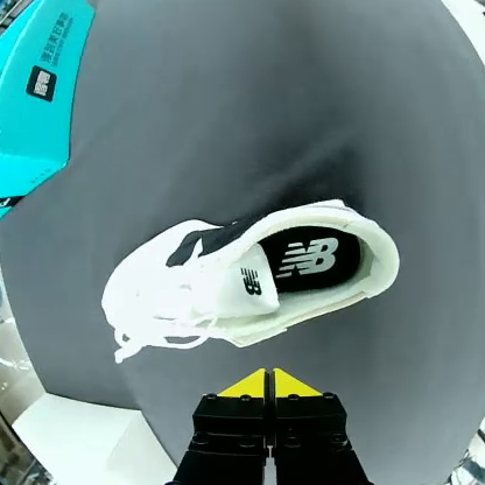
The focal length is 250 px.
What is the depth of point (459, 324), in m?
0.273
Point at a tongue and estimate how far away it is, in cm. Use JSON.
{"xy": [240, 290], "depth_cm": 18.2}
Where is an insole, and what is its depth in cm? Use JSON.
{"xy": [310, 258], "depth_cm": 22.0}
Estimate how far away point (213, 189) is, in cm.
24.3
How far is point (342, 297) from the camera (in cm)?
18.5
